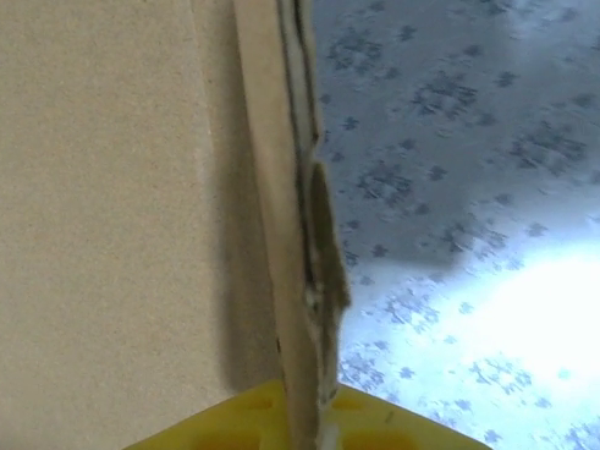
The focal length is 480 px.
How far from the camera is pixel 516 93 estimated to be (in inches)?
13.92

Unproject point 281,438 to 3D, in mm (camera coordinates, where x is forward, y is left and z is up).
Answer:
(69, 3, -31)

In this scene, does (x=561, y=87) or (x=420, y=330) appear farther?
(x=420, y=330)

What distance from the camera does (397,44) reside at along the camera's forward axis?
0.389m

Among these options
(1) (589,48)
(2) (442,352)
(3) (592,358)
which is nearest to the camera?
(1) (589,48)

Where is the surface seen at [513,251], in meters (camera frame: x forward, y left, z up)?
(0.375, -0.168, -0.021)

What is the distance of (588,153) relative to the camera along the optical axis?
1.110 feet

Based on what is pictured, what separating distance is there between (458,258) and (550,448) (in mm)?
172

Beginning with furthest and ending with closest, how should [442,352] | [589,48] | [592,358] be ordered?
[442,352], [592,358], [589,48]

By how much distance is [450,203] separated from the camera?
0.392 m

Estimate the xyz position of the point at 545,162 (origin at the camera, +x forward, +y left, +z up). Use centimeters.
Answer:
(35.3, -18.2, 4.7)

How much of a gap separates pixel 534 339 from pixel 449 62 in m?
0.229

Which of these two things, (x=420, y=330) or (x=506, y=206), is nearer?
(x=506, y=206)

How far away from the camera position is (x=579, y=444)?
0.377 metres

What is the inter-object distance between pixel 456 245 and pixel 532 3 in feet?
0.618

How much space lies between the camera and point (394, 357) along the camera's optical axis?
44.2cm

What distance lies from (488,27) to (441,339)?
25.6 centimetres

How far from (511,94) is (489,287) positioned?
153 millimetres

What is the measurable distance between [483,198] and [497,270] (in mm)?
60

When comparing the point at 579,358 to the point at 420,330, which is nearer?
the point at 579,358

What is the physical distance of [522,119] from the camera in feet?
1.165

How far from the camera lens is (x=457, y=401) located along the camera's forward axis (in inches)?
16.54

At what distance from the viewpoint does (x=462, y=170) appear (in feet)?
1.256
